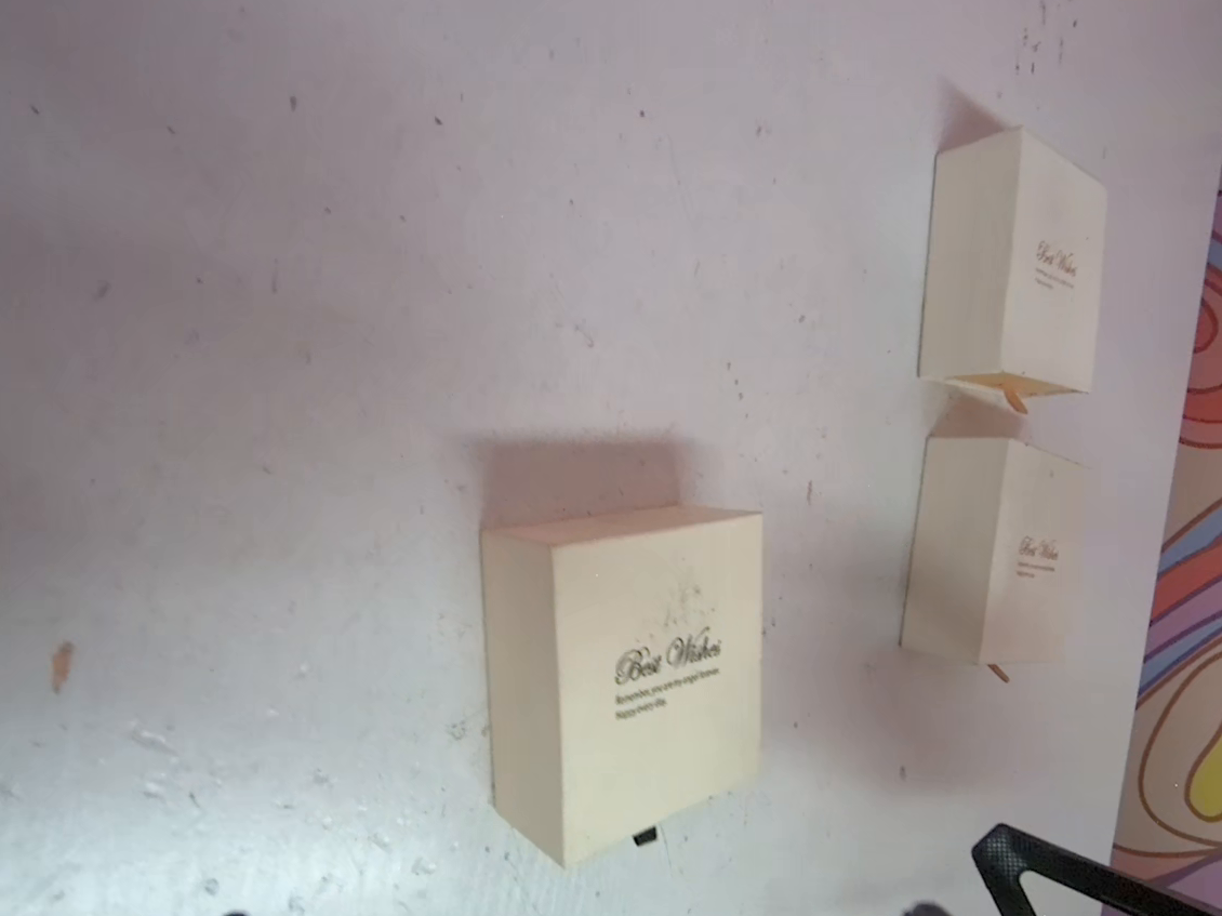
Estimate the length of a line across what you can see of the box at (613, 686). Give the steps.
Real size ≈ 8.3 cm
Edges: (489, 693), (760, 678)
Size in the image = sqrt((760 - 489)^2 + (693 - 678)^2) = 271 px
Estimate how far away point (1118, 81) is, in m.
0.417
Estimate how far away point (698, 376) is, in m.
0.245
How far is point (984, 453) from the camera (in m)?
0.312
